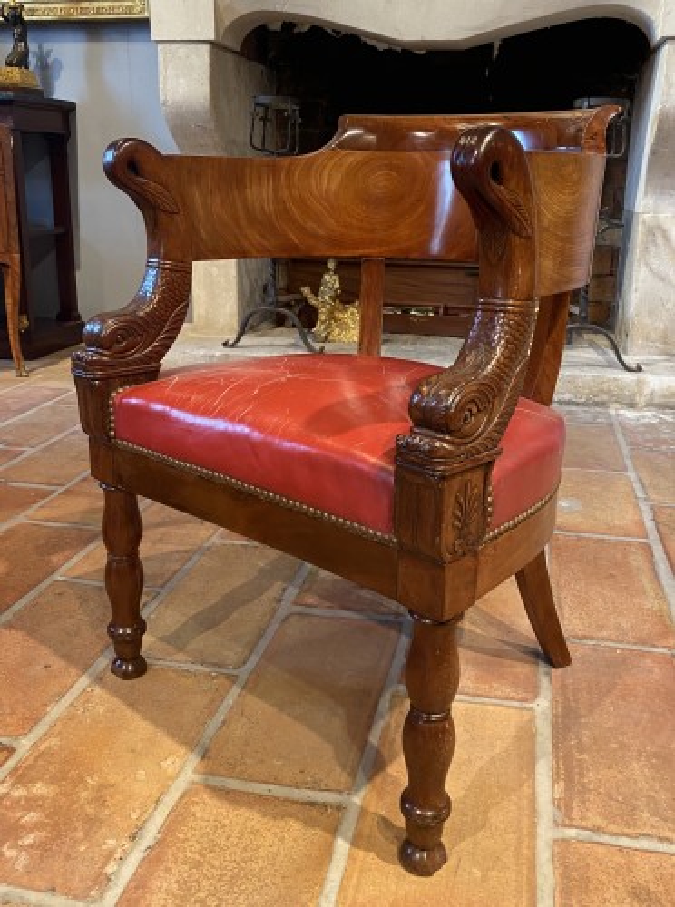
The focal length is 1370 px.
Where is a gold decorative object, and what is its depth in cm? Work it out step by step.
Pixel: (332, 309)
Edges: (329, 258), (343, 341)
Size in the image = sqrt((343 - 329)**2 + (341 - 258)**2) = 84 px
Actual size ~ 23.5 cm
Distance from the camera = focal length * actual size / size in the image = 1370 * 23.5 / 84 = 383.3 cm
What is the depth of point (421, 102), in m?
3.875
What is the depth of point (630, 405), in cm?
336.0
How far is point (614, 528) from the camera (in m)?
2.460
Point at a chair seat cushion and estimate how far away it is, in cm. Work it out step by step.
Pixel: (320, 430)
Edges: (113, 405), (559, 463)
Size in the image = sqrt((559 - 113)**2 + (463 - 405)**2) = 450 px
Actual size ~ 52.0 cm
Distance from the camera = focal length * actual size / size in the image = 1370 * 52.0 / 450 = 158.3 cm
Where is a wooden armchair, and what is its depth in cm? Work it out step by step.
Pixel: (361, 414)
Edges: (394, 131), (405, 866)
Size in the image = sqrt((405 - 394)**2 + (866 - 131)**2) = 735 px
Actual size ~ 84.5 cm
Distance from the camera = focal length * actual size / size in the image = 1370 * 84.5 / 735 = 157.5 cm
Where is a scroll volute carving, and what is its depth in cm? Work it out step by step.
Pixel: (499, 312)
Edges: (456, 468), (510, 135)
Size in the image = sqrt((510 - 456)**2 + (468 - 135)**2) = 337 px
Actual size ~ 34.5 cm
Distance from the camera = focal length * actual size / size in the image = 1370 * 34.5 / 337 = 140.3 cm
